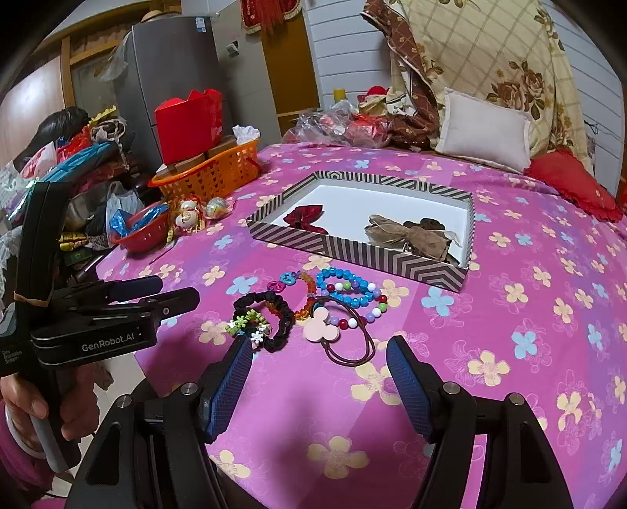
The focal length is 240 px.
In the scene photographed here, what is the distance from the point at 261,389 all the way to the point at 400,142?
39.12 inches

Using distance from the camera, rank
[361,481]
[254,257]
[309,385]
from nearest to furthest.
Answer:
[361,481]
[309,385]
[254,257]

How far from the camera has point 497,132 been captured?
61.4 centimetres

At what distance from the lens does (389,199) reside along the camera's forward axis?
42.2 cm

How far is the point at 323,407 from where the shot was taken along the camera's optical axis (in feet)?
0.59

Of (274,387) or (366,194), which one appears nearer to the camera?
(274,387)

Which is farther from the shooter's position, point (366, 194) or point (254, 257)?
point (366, 194)

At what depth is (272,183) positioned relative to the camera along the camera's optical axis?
597mm

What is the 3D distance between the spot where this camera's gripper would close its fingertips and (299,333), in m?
0.12

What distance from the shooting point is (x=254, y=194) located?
0.56m

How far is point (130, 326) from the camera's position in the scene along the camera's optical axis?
0.10 metres

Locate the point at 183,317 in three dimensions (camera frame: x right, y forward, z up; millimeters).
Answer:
(-174, 283, -52)

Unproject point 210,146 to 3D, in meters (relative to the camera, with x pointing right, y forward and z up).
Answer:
(-0.275, 0.521, 0.345)

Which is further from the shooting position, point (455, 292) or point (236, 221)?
point (236, 221)

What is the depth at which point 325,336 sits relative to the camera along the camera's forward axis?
22.5 centimetres

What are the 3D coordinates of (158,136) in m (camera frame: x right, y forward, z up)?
(-0.377, 0.416, 0.342)

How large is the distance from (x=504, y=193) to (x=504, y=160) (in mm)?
416

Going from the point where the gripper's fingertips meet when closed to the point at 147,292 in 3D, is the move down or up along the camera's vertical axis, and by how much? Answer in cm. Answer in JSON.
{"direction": "up", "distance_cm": 2.3}

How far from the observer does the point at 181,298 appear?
161mm

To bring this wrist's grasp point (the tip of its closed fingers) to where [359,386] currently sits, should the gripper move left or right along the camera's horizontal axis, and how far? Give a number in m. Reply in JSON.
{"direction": "right", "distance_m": 0.036}

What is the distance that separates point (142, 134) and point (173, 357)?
1298 millimetres

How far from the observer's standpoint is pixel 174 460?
43 millimetres

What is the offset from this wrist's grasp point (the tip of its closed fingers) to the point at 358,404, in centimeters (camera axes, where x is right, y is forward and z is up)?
(3.4, 4.9, -6.8)

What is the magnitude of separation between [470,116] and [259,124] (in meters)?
1.33

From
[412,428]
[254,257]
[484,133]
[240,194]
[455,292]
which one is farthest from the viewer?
[484,133]

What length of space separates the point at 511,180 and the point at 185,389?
698 millimetres

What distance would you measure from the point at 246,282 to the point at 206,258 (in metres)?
0.12
